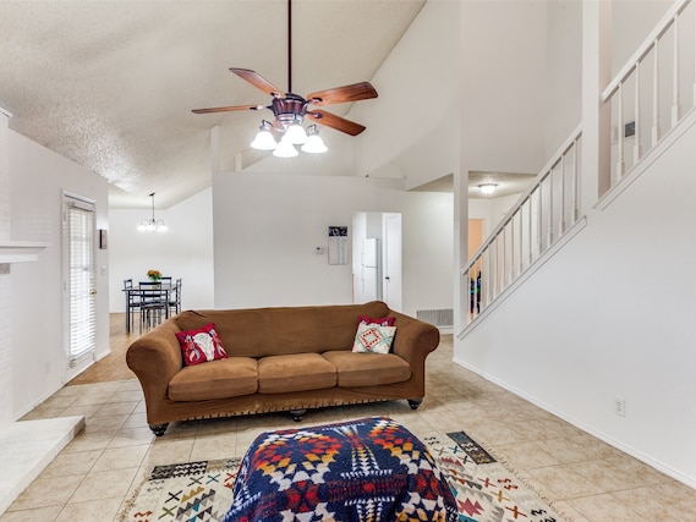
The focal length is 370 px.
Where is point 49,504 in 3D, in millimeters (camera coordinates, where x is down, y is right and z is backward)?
(1349, -1655, -2002)

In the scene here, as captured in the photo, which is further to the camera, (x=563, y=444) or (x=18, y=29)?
(x=563, y=444)

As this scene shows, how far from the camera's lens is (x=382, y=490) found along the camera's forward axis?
1.60 m

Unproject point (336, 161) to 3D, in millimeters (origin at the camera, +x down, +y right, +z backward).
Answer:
(-2112, -248, -7998)

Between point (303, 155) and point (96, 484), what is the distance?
6.67 m

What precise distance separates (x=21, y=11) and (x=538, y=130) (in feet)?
16.5

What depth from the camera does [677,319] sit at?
2336 mm

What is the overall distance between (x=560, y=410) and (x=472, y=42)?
4019 mm

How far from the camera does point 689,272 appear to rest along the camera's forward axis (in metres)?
2.27

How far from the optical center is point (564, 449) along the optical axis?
8.76ft

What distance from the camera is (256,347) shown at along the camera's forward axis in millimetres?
3501

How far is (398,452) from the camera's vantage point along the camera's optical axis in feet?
5.72

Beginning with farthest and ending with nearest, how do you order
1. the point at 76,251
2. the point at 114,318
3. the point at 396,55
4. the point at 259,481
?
the point at 114,318 > the point at 396,55 > the point at 76,251 > the point at 259,481

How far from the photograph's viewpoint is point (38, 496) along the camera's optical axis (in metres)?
2.05

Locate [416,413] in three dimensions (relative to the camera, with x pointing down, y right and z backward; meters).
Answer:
(1.31, 0.58, -3.24)

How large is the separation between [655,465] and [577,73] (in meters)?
4.21

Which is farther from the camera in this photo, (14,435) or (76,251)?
(76,251)

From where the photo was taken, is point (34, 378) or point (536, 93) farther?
point (536, 93)

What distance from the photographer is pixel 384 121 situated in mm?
6571

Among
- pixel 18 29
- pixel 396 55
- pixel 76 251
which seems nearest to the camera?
pixel 18 29

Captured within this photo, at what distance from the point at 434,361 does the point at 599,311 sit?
7.32 feet

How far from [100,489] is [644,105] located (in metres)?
5.68

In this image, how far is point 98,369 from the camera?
429 cm
